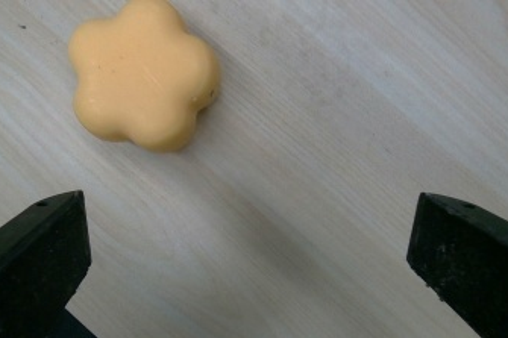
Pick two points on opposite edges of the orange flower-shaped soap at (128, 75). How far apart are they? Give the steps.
Physical span ≈ 5.7 cm
Endpoints: (78, 75), (219, 75)
Apparent span = 219 − 78 = 141 px
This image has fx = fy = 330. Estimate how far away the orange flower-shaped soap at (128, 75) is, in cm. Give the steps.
Distance from the camera = focal length × physical span / apparent span = 330 × 5.7 / 141 = 13.3 cm
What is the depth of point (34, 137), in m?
0.172
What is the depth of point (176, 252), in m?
0.166
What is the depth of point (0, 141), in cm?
17.3
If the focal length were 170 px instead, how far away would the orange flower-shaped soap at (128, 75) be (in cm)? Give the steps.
Distance from the camera = focal length × physical span / apparent span = 170 × 5.7 / 141 = 6.9 cm
